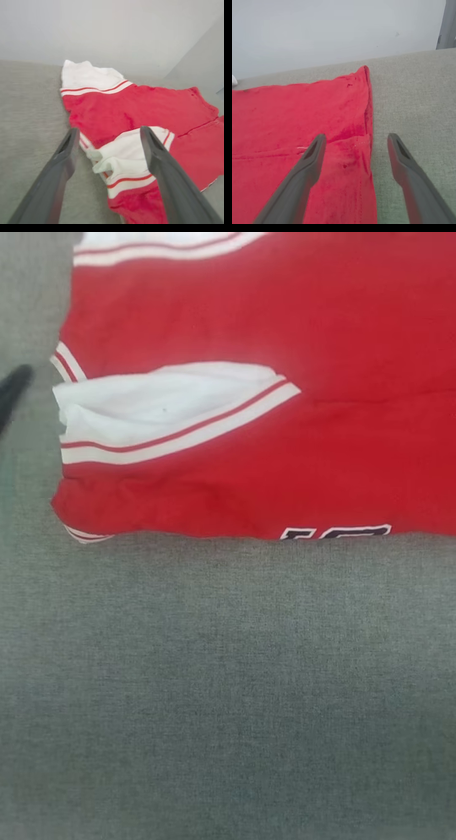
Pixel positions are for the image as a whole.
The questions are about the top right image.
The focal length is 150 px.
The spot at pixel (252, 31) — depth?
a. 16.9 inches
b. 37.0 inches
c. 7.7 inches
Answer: a
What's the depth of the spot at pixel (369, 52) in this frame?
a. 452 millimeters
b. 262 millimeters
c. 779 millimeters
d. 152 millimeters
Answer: a
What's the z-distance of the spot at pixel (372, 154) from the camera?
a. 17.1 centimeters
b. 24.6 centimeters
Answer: a
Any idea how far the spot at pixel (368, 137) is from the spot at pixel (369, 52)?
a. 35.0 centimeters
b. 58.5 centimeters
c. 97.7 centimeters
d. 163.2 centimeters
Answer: a
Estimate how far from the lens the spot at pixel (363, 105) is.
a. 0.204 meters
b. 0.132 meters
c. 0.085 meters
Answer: a
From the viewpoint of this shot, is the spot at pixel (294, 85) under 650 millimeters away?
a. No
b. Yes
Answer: b
